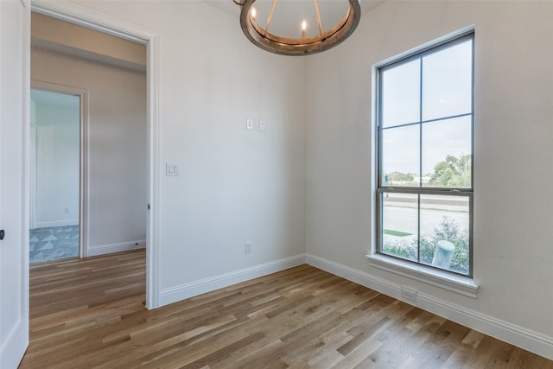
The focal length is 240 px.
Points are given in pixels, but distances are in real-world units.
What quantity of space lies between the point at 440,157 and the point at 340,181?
1051mm

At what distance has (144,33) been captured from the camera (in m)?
2.15

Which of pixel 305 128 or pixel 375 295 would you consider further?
pixel 305 128

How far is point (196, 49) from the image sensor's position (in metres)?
2.45

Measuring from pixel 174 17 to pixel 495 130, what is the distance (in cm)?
290

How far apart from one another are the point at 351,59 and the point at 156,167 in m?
2.39

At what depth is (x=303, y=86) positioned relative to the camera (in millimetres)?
3352

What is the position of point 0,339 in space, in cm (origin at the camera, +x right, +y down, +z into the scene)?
(-147, 82, 130)

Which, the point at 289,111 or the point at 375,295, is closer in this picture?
the point at 375,295

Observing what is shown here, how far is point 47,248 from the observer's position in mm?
3980

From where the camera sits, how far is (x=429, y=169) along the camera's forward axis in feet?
7.38

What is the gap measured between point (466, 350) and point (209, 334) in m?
1.83

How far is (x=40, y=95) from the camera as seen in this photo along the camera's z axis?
5062mm

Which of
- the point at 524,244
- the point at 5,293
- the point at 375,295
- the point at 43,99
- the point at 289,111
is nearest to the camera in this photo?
the point at 5,293

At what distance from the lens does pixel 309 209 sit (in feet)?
11.0

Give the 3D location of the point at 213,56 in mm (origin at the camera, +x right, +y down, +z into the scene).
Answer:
(-659, -1345, 2564)

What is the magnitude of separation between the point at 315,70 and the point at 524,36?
6.55ft

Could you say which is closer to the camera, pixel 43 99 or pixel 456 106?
pixel 456 106

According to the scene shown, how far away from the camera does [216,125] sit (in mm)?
2594

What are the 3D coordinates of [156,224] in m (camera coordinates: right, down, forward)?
(-1.10, 0.36, 2.24)

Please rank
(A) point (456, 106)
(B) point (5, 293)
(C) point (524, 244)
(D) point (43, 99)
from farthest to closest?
(D) point (43, 99), (A) point (456, 106), (C) point (524, 244), (B) point (5, 293)

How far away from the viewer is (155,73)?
2.21m

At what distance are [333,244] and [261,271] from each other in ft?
3.13
